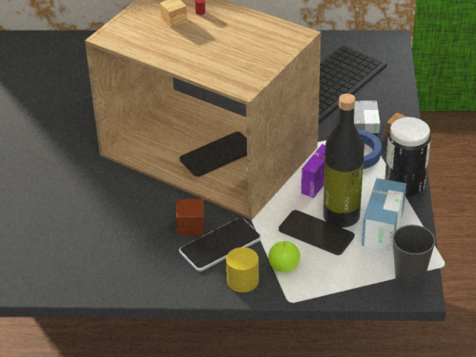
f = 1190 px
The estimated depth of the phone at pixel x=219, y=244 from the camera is 2.37 m.
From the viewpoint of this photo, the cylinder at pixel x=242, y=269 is 2.24 m away.
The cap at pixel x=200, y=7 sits 2.43 m from the camera.
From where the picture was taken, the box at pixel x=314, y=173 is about 2.43 m away.
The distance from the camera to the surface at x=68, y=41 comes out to 2.92 m.
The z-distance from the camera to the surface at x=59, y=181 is 2.53 m.
